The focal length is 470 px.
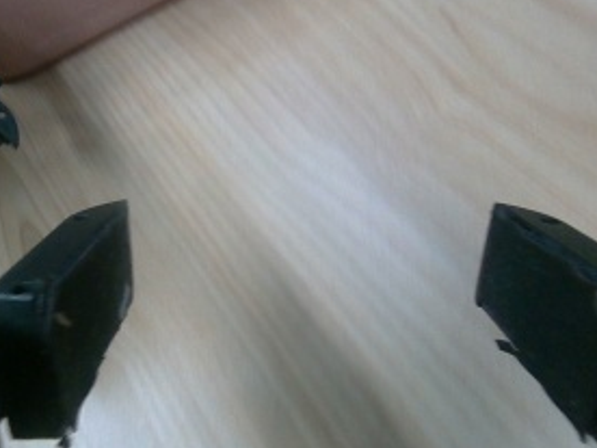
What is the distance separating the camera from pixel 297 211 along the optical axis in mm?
193

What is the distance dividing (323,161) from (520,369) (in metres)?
0.105

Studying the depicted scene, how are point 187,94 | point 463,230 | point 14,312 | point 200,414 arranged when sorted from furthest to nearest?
1. point 187,94
2. point 463,230
3. point 200,414
4. point 14,312

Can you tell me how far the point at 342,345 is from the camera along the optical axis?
6.62 inches

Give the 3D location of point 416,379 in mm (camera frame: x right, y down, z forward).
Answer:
(39, 52, 162)

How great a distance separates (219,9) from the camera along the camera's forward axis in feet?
0.823

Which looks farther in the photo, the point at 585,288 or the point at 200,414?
the point at 200,414

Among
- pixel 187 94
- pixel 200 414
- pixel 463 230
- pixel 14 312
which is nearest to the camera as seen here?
pixel 14 312

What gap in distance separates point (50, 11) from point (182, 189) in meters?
0.114

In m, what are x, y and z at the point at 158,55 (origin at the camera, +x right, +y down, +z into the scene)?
(-0.073, -0.088, 0.238)

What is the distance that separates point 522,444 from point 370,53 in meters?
0.173

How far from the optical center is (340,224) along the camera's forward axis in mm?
189

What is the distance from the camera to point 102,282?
0.266ft

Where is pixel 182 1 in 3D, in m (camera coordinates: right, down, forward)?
(-0.065, -0.126, 0.256)

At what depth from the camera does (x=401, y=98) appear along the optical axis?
216mm

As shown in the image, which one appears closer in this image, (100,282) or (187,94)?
(100,282)

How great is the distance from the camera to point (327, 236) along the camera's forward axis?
0.187 meters

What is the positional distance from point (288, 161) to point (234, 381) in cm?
9.3

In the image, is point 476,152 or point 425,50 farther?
point 425,50

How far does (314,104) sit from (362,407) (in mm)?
130

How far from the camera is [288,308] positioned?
6.88 inches

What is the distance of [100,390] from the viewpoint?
16.4cm

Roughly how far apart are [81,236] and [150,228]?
0.381ft
